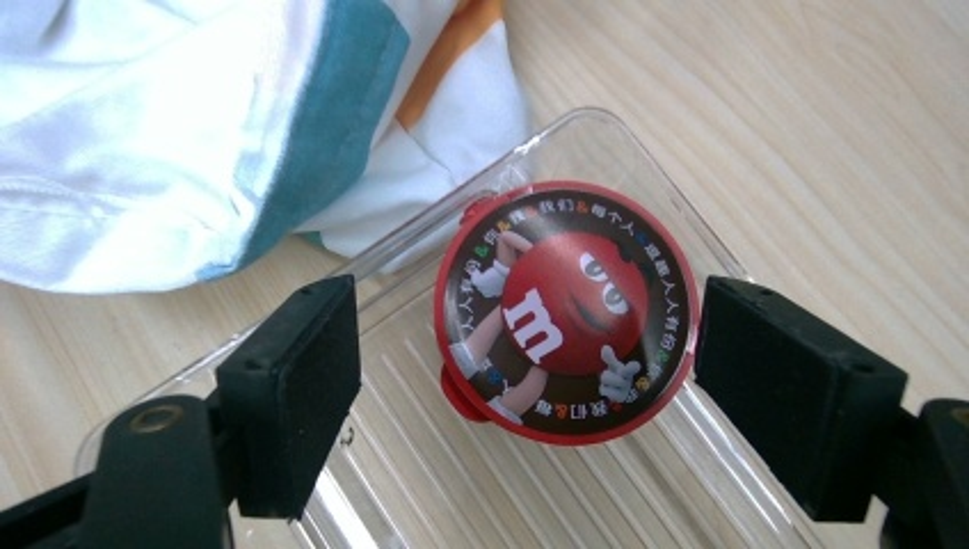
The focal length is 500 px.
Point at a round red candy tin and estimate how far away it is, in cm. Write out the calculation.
Location: (567, 307)
Edge pixels: (435, 294), (693, 330)
Apparent size = sqrt((693 - 435)^2 + (330 - 294)^2) = 260 px
Physical size ≈ 5.7 cm
Distance = focal length * physical size / apparent size = 500 * 5.7 / 260 = 11.0 cm
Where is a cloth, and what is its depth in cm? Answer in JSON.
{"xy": [220, 122], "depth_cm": 16.4}
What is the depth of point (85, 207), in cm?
14.6
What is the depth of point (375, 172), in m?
0.188
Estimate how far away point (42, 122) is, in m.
0.140
